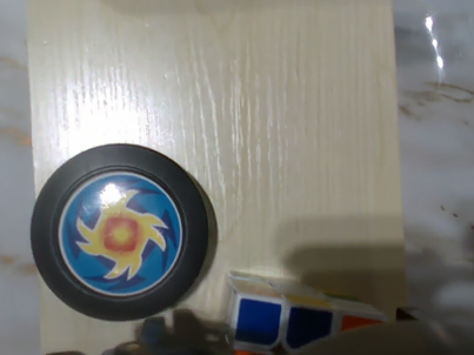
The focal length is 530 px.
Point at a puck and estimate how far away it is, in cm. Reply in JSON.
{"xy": [121, 219], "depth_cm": 21.4}
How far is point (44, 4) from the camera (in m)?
0.244
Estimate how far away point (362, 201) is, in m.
0.246
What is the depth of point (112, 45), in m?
0.244
